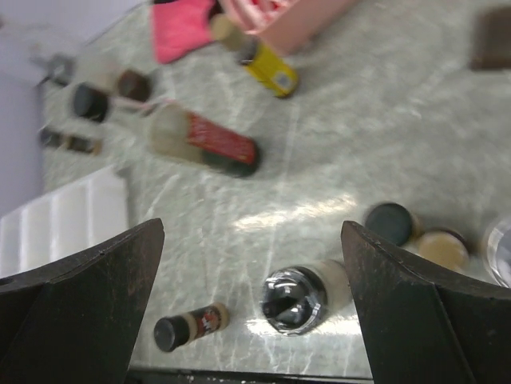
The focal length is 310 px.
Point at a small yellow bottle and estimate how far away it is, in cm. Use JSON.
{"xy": [258, 59], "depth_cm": 35.9}
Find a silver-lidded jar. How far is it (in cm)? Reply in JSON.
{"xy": [300, 294], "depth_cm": 28.3}
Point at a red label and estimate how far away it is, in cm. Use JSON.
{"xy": [206, 135], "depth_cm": 34.8}
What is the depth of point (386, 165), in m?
0.367
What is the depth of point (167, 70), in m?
0.586
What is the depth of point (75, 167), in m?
0.713
